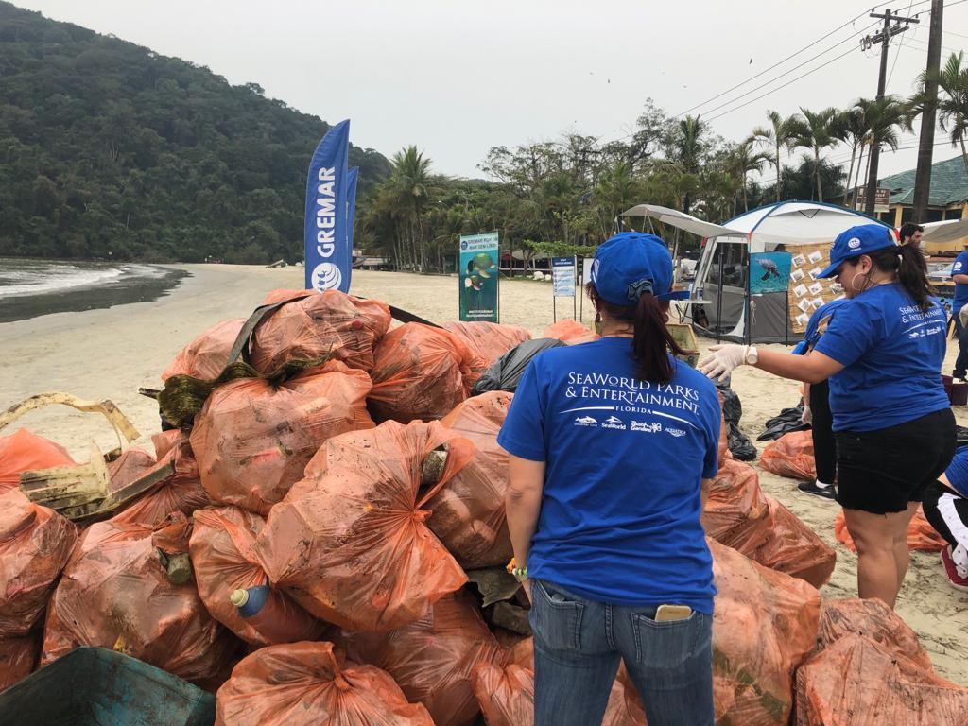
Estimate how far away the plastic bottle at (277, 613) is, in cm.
178.6
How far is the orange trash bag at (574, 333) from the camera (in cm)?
417.2
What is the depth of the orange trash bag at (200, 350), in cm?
296.5
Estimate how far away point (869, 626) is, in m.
2.006
